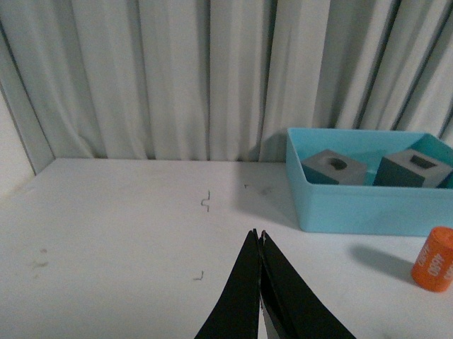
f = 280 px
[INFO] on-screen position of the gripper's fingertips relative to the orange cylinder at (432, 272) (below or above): Above
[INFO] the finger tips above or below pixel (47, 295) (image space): Above
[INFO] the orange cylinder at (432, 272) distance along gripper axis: 7.1 in
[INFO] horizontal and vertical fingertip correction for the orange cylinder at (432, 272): Right: 10.5 in; down: 9.2 in
